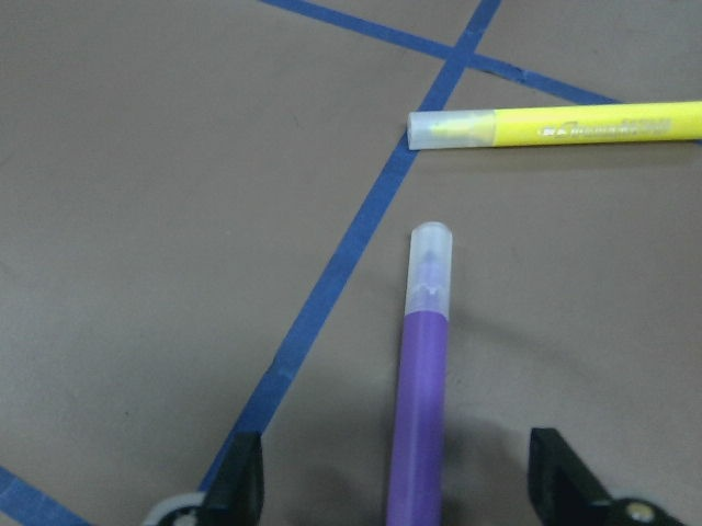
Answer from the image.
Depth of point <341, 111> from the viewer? 23.2 centimeters
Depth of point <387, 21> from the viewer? 25.9 centimeters
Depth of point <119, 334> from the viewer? 18.4 centimeters
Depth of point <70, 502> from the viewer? 15.9 centimeters
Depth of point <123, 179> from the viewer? 21.6 centimeters
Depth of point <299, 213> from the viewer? 20.7 centimeters
